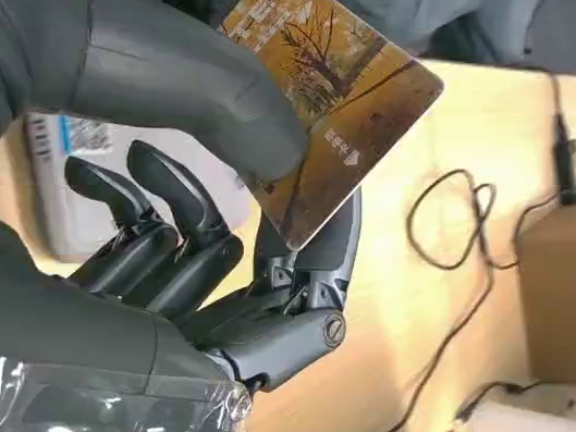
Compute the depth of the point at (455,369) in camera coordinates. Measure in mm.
546 mm.
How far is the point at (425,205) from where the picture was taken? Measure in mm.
Roughly 503 mm from the viewpoint.
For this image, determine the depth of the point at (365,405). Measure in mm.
426 mm.
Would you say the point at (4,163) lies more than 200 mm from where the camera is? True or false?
True.
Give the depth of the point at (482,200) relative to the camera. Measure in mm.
Somewhere near 604 mm.
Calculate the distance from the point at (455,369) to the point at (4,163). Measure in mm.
I'd say 503 mm.
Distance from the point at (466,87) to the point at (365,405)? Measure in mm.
That's roughly 393 mm.
